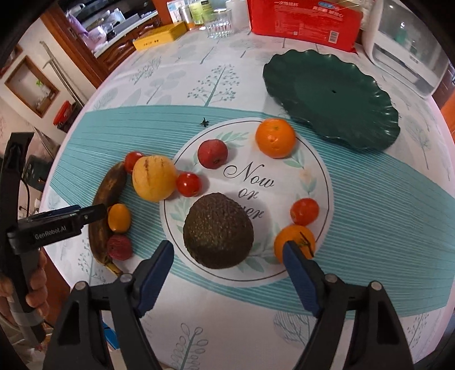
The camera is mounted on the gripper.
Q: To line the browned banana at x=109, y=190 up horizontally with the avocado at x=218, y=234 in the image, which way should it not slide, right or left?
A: Left
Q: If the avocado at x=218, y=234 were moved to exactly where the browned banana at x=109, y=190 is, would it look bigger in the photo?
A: No
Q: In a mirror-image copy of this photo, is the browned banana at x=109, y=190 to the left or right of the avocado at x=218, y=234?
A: Right
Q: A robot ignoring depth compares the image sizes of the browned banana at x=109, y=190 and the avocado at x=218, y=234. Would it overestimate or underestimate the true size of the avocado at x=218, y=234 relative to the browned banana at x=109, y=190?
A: Overestimate
